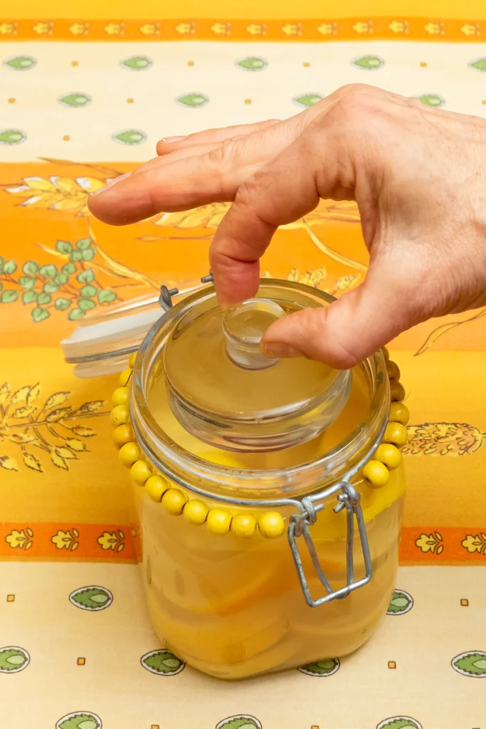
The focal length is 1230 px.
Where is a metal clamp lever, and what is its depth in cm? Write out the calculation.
Location: (302, 530)
Endpoints: (329, 601), (334, 484)
Apparent size = √((334 − 329)² + (601 − 484)²) = 117 px
Real size ≈ 4.5 cm
Distance from the camera = focal length × real size / apparent size = 1230 × 4.5 / 117 = 47.3 cm
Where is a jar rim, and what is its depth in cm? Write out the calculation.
Location: (247, 478)
Endpoints: (129, 403), (370, 443)
Apparent size = √((370 − 129)² + (443 − 403)²) = 244 px
Real size ≈ 9.7 cm
Distance from the camera = focal length × real size / apparent size = 1230 × 9.7 / 244 = 48.9 cm
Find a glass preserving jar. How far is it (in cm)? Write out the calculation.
Location: (257, 486)
Endpoints: (210, 287), (301, 664)
Apparent size = √((301 − 210)² + (664 − 287)²) = 388 px
Real size ≈ 15.8 cm
Distance from the camera = focal length × real size / apparent size = 1230 × 15.8 / 388 = 50.1 cm
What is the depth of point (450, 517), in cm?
59.0
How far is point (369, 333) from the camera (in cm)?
46.2
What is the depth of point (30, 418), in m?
0.632
